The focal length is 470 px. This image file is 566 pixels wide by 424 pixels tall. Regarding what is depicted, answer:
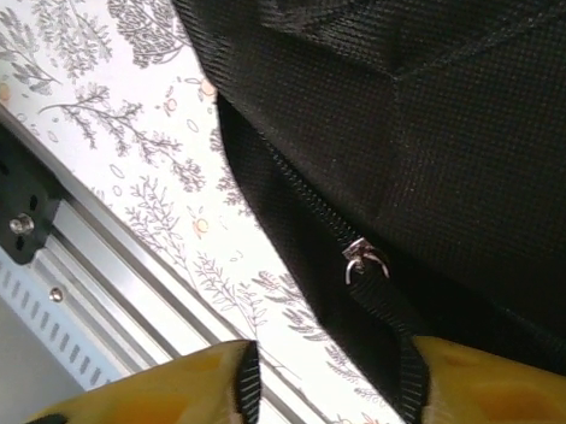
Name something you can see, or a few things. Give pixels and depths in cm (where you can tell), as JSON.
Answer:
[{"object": "black backpack", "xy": [514, 110]}, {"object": "floral table", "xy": [117, 110], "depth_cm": 26.5}, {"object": "small metal ring", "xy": [363, 260]}, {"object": "rail", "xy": [117, 302], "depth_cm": 30.3}]

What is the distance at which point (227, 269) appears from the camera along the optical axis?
0.252m

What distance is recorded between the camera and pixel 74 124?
28.6 cm

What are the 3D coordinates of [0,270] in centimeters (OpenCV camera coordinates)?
(-20.3, 4.2, 36.0)

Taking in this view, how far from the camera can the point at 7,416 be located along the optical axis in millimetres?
403

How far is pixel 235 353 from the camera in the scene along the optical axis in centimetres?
8.5

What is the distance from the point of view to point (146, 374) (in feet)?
0.261

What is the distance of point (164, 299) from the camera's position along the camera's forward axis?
281 mm

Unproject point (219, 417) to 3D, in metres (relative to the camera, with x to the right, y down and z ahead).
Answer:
(-0.009, 0.030, 0.071)

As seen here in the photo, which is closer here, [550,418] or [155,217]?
[550,418]

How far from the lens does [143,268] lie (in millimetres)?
284

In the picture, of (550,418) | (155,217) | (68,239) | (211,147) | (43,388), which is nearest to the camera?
(550,418)

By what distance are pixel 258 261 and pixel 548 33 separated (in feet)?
0.614

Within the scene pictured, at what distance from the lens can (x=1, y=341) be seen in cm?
38.2

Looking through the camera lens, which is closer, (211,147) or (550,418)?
(550,418)

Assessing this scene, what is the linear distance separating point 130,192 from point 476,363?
0.767 ft

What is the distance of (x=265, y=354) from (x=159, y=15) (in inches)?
7.16

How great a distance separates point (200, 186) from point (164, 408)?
0.179 meters
